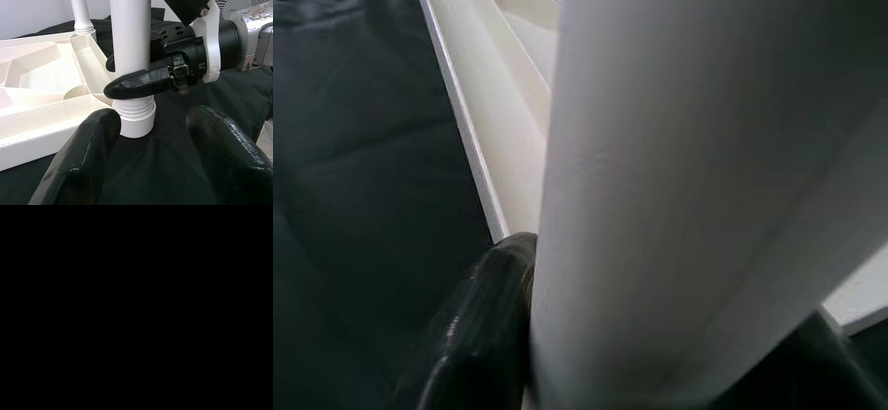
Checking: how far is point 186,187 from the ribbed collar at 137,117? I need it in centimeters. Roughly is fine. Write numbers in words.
nine centimetres
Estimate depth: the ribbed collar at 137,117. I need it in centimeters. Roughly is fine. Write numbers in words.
twenty centimetres
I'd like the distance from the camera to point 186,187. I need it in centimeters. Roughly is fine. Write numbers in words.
seventeen centimetres
